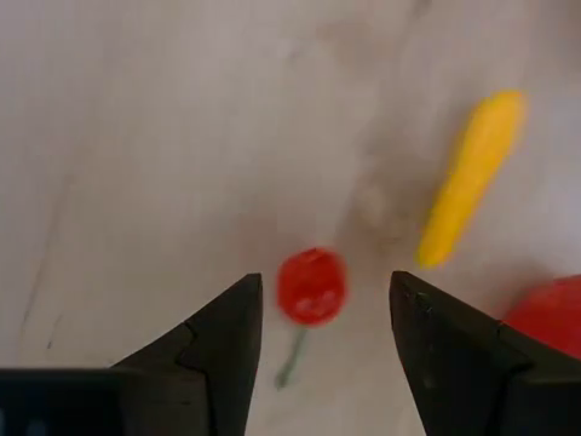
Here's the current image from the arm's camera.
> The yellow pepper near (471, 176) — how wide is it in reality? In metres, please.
approx. 0.014 metres
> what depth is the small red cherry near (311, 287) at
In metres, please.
approx. 0.112 metres
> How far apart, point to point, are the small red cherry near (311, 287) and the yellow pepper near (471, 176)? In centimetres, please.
approx. 6.5 centimetres
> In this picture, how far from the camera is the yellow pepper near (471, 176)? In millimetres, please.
approx. 127 millimetres
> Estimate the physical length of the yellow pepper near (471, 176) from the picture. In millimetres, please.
approx. 68 millimetres
